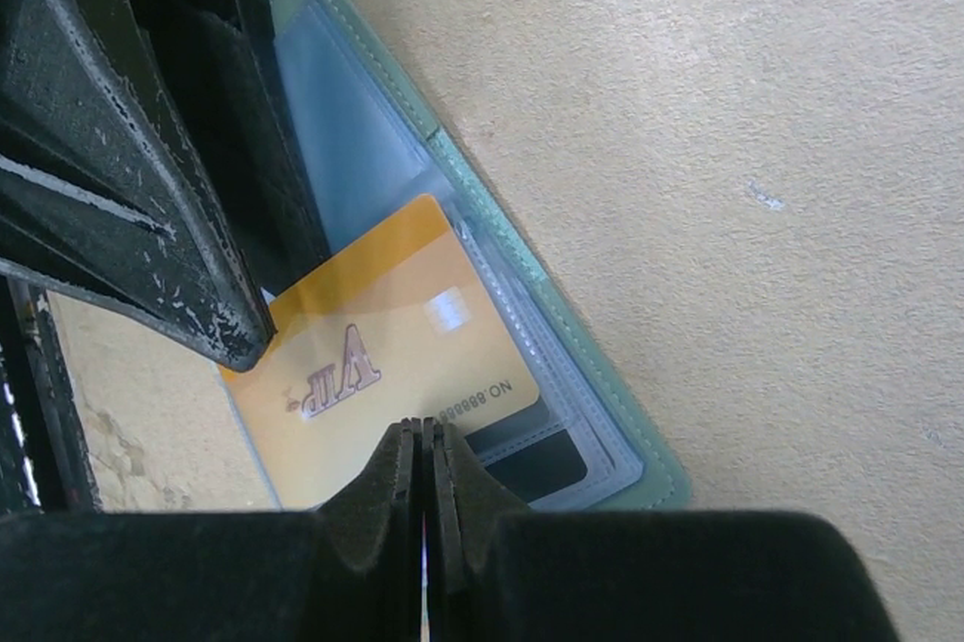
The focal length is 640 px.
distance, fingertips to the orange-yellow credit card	0.03 m
